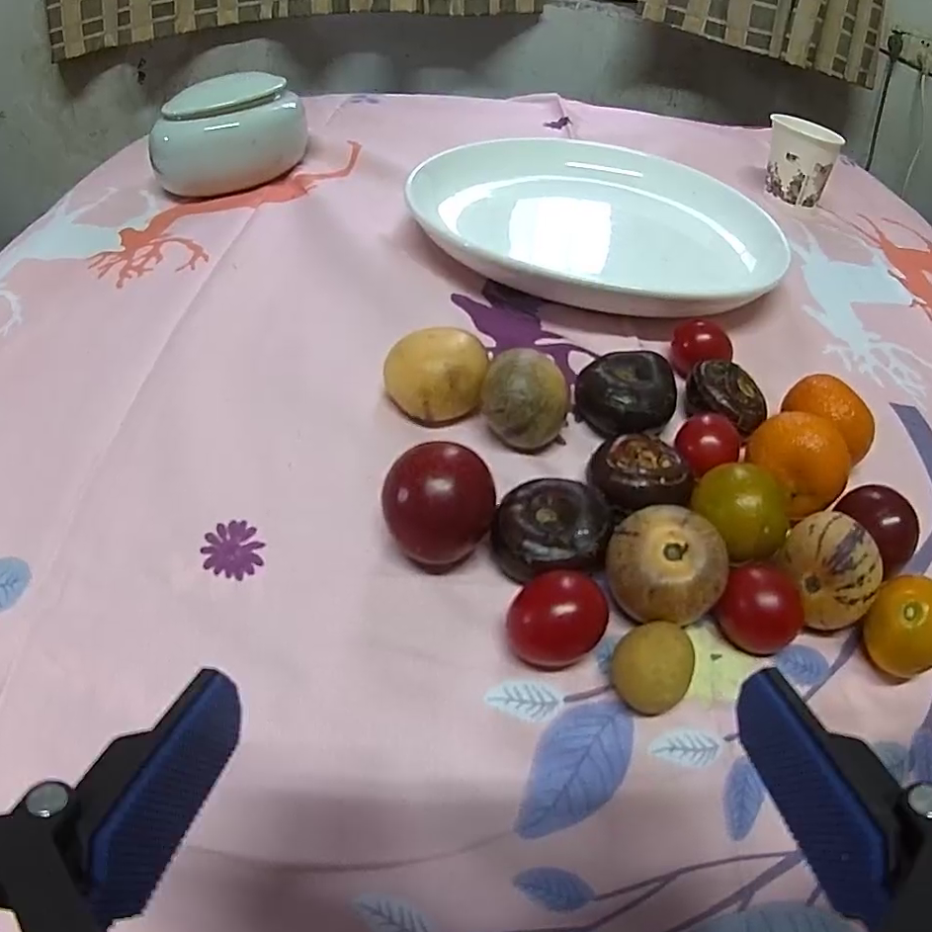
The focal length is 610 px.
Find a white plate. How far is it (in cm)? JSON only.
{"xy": [577, 223], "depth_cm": 38.6}
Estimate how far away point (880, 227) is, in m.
0.471
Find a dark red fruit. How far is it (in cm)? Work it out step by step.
Pixel: (440, 496)
Opposite edges: (412, 447), (467, 555)
Span in the image = sqrt((467 - 412)^2 + (555 - 447)^2) = 121 px
True span ≈ 4.1 cm
Depth = focal length * true span / span in the image = 610 * 4.1 / 121 = 20.7 cm
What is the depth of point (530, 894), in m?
0.143
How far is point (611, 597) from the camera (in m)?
0.210
